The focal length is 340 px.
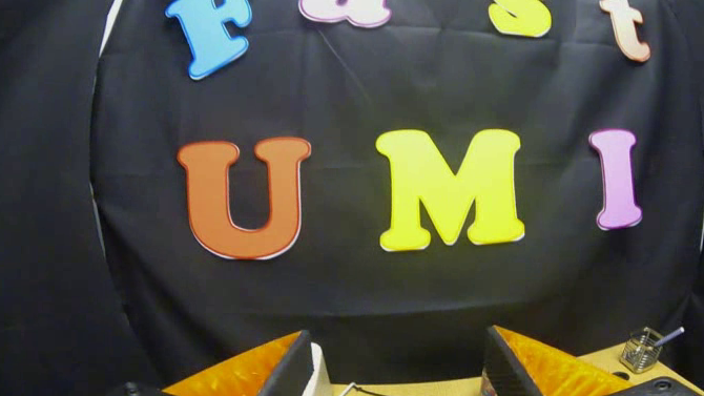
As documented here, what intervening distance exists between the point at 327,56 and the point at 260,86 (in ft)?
0.54

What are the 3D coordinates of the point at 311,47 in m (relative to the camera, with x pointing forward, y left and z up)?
(0.675, 0.101, 0.374)

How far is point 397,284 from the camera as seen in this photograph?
70.2 cm

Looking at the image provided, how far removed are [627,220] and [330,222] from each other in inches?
31.24

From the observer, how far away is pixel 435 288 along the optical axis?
27.66 inches

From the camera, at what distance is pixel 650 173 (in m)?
0.71

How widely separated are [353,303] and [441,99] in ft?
1.78

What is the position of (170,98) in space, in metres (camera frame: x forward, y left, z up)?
(0.675, 0.433, 0.256)

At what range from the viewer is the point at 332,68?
0.68 m

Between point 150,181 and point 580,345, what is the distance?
123.4cm

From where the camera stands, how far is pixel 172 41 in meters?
0.66

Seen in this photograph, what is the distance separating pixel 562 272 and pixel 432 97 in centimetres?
58.4

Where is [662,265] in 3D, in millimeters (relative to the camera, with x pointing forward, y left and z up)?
(693, -949, -251)

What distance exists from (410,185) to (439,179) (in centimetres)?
6.5

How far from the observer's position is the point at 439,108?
688 millimetres

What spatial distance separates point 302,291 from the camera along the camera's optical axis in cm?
70.3

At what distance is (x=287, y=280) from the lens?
0.70 m

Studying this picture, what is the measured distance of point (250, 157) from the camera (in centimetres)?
69.2
